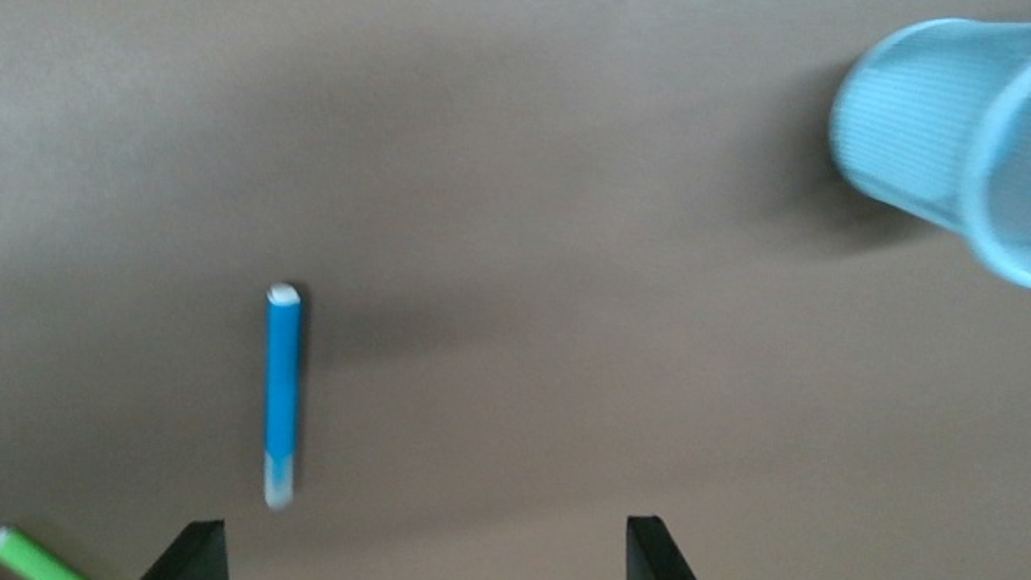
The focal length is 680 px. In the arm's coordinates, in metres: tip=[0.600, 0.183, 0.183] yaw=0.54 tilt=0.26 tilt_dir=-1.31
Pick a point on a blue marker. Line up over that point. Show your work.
Blue marker: at (283, 303)
Spot straight below the gripper: (474, 267)
Gap right in the image ≈ -0.095 m
Gap up in the image ≈ -0.015 m
Image right, in the arm's axes = (cos(yaw), sin(yaw)) = (cos(0.54), sin(0.54)) = (0.858, 0.514)
Image up, in the arm's axes = (-sin(yaw), cos(yaw)) = (-0.514, 0.858)
Move = gap right · image right + gap up · image up = -0.095 · (0.858, 0.514) + (-0.015) · (-0.514, 0.858) = (-0.074, -0.062) m
New position = tip + move = (0.600, 0.183) + (-0.074, -0.062) = (0.526, 0.121) m
Distance to move = √((-0.074)² + (-0.062)²) = 0.097 m
Already lined up (within 0.02 m)? 0.097 ≥ 0.02, so no
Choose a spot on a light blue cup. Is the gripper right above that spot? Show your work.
Light blue cup: at (931, 113)
Spot straight below the gripper: (474, 267)
Gap right in the image ≈ 0.169 m
Gap up in the image ≈ 0.083 m
Image right, in the arm's axes = (cos(yaw), sin(yaw)) = (cos(0.54), sin(0.54)) = (0.858, 0.514)
Image up, in the arm's axes = (-sin(yaw), cos(yaw)) = (-0.514, 0.858)
Move = gap right · image right + gap up · image up = 0.169 · (0.858, 0.514) + 0.083 · (-0.514, 0.858) = (0.102, 0.158) m
New position = tip + move = (0.600, 0.183) + (0.102, 0.158) = (0.702, 0.341) m
Distance to move = √(0.102² + 0.158²) = 0.188 m
Lined up (within 0.02 m)? 0.188 ≥ 0.02, so no
